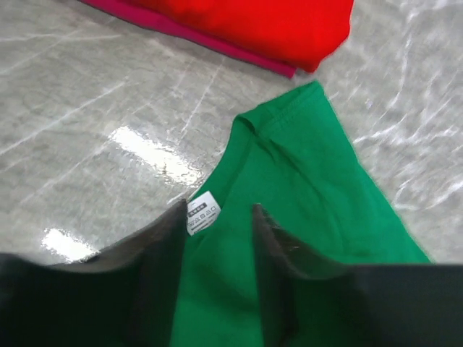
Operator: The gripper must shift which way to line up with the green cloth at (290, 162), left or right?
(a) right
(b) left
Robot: a
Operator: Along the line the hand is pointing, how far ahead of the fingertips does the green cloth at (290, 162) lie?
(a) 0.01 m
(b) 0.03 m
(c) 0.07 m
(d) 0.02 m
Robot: c
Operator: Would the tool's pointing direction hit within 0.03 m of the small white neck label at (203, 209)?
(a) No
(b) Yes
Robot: a
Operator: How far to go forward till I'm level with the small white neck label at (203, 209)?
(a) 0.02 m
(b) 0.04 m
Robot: b
